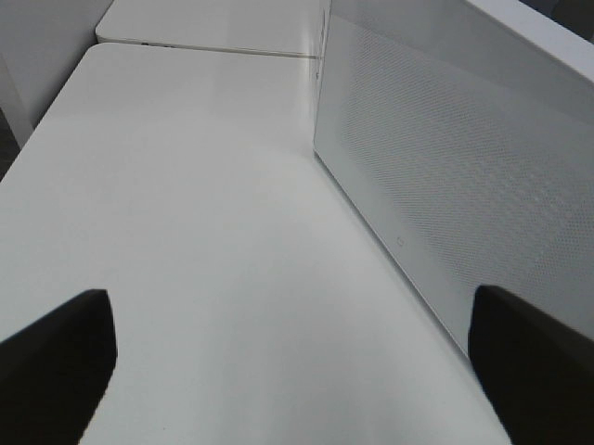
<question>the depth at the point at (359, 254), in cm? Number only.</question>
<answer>45.6</answer>
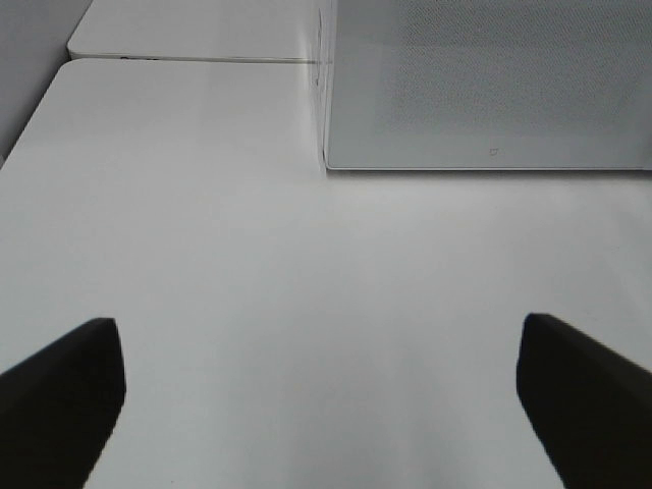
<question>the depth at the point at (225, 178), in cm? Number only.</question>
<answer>53.0</answer>
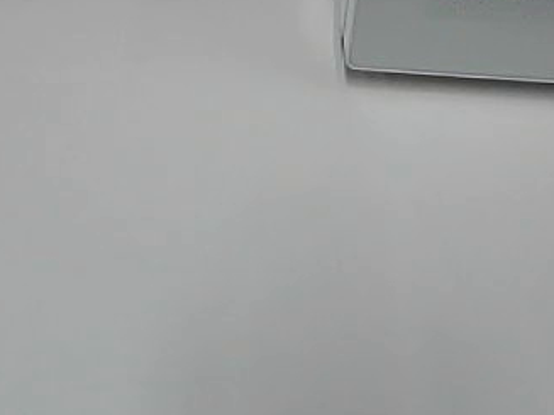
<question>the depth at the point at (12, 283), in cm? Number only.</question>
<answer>43.5</answer>
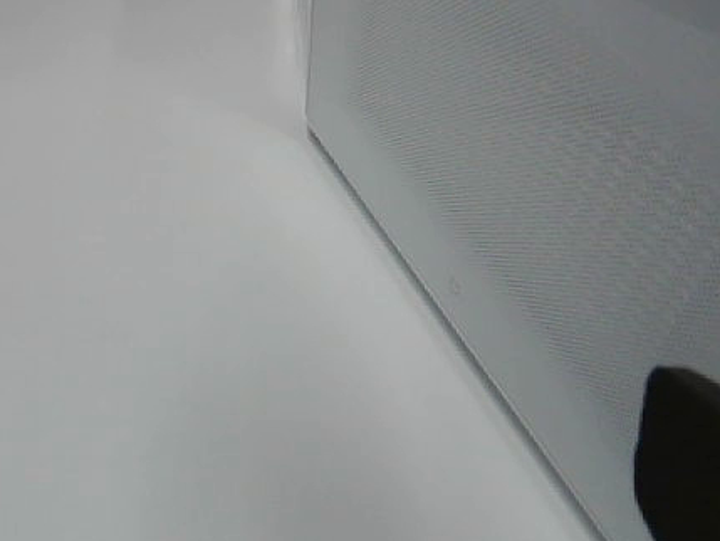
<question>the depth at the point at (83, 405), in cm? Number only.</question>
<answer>40.3</answer>
